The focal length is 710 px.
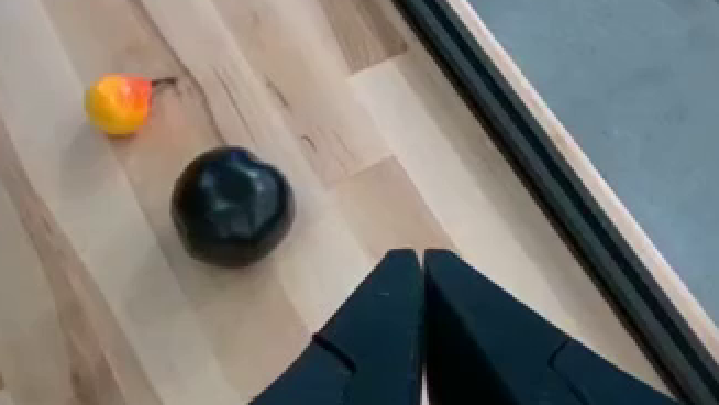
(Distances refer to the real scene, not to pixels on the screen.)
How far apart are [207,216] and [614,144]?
122.7 centimetres

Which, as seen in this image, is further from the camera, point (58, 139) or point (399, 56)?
point (399, 56)

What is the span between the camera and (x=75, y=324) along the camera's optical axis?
345 millimetres

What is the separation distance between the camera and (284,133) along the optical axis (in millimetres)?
392

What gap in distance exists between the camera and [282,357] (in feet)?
1.136

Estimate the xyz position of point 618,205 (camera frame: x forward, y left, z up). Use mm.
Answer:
(382, -139, -2)

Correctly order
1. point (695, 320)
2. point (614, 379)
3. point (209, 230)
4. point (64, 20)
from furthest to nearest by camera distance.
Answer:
point (64, 20) → point (695, 320) → point (209, 230) → point (614, 379)

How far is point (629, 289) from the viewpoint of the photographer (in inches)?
14.11

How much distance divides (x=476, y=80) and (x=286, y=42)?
111mm

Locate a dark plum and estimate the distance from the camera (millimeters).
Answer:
(231, 203), 329 millimeters

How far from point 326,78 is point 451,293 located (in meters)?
0.331

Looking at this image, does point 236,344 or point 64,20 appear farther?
point 64,20

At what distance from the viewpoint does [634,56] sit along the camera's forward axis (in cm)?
149.6

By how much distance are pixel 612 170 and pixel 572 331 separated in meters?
1.098

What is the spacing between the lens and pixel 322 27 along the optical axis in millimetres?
420

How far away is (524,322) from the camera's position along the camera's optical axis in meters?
0.080

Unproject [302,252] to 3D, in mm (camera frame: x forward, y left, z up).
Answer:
(367, 29, -25)

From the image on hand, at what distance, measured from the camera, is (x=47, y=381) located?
13.14 inches
